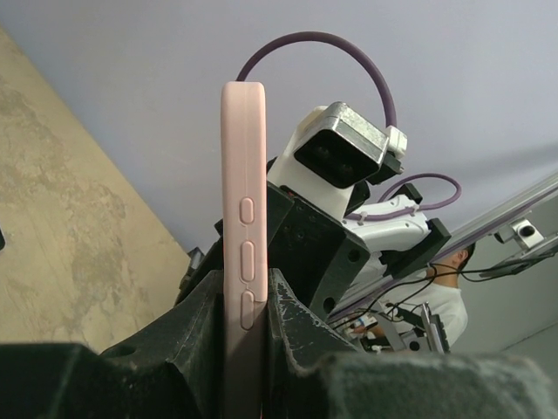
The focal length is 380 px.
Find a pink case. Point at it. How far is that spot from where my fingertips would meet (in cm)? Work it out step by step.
Where the fingertips would meet: at (246, 276), depth ≈ 14.8 cm
Pink case: at (243, 95), depth ≈ 9.7 cm
Ahead = object depth − fingertip depth = 9.7 − 14.8 = -5.1 cm
Right of the fingertips ≈ 0.2 cm
Down from the fingertips ≈ -5.5 cm
Straight-line distance = √(ahead² + right² + down²) = √((-5.1)² + 0.2² + (-5.5)²) = 7.5 cm
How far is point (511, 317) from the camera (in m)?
2.956
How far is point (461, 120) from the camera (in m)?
0.742
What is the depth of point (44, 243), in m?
0.460
